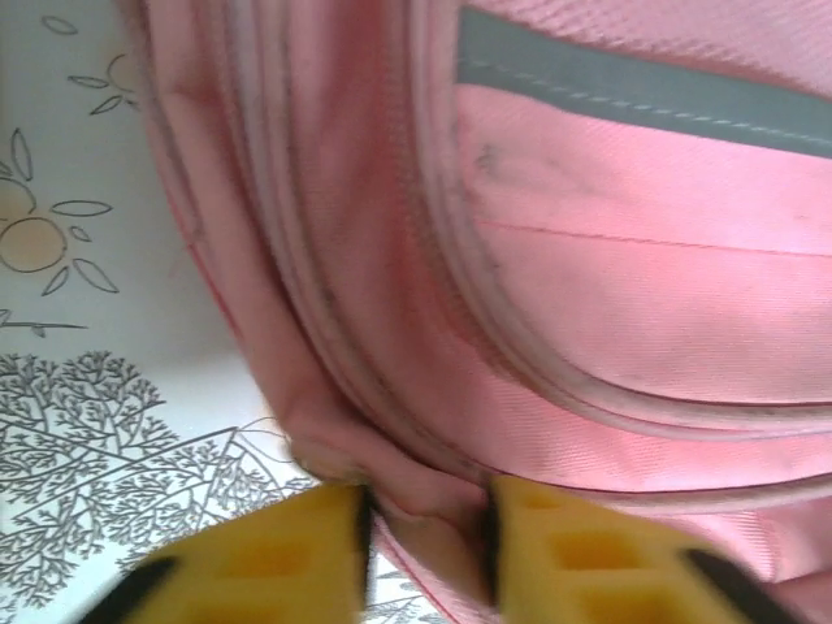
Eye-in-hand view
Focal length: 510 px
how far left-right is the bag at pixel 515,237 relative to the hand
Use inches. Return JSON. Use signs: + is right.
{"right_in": 0.7}
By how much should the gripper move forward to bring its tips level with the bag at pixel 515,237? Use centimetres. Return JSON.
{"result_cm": 3.3}
